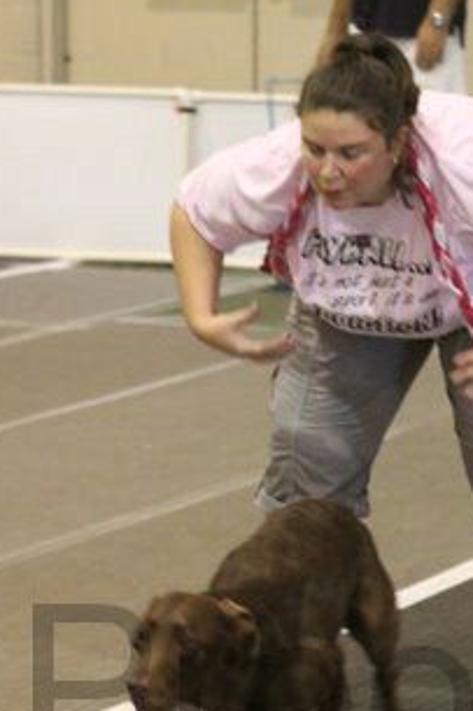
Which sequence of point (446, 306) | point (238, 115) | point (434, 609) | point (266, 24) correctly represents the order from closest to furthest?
point (446, 306), point (434, 609), point (238, 115), point (266, 24)

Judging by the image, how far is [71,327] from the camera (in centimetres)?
1587

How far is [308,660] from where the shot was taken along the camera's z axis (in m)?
7.19

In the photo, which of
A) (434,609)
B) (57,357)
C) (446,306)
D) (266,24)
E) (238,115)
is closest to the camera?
(446,306)

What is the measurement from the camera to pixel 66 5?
24.7 meters

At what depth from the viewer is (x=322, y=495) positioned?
7.82m

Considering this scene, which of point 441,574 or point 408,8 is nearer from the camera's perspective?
point 441,574

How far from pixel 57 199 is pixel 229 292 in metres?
1.72

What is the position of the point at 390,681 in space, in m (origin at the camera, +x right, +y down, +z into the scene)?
(0.27, 0.58, 7.77)

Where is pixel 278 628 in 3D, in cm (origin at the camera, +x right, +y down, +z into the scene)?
(7, 44, 714)

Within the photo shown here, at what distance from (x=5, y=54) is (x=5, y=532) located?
13.9 meters

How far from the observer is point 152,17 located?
24556mm

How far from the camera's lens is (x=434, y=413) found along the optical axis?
13176 millimetres

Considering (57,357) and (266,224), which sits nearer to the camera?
(266,224)

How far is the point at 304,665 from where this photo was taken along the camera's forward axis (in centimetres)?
719

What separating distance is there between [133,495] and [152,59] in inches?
521

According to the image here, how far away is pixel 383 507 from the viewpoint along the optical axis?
1112 centimetres

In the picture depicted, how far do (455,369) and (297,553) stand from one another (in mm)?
405

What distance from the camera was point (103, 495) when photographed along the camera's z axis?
1151cm

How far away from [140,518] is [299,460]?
3.25 m

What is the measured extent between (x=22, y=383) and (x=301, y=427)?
21.0ft

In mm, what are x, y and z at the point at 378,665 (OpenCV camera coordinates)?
(250, 544, 7739)

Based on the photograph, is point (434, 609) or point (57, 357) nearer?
point (434, 609)
